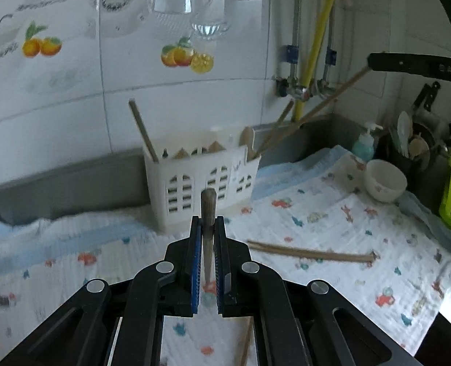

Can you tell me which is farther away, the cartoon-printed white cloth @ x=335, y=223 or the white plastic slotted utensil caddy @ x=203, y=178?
The cartoon-printed white cloth

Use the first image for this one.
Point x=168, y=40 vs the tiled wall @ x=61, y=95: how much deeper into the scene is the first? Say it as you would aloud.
Five centimetres

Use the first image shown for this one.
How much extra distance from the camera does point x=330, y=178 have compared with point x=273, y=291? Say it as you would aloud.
Forty-seven centimetres

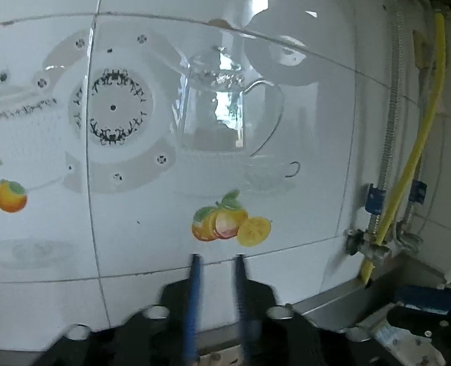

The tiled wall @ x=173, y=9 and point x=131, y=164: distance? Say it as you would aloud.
Fifteen centimetres

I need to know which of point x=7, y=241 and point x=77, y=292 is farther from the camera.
Point x=77, y=292

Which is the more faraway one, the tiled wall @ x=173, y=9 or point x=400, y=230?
Point x=400, y=230

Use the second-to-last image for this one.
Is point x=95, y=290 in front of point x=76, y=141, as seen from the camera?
Yes

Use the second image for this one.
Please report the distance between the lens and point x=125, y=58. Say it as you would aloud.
Nineteen centimetres

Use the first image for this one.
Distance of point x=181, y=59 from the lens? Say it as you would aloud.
Thirty-three centimetres

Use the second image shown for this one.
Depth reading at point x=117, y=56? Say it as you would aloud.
Nineteen centimetres

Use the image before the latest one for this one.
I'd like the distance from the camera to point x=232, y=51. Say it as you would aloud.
Thirty-seven centimetres

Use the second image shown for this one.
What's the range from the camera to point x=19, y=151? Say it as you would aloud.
Seventeen centimetres

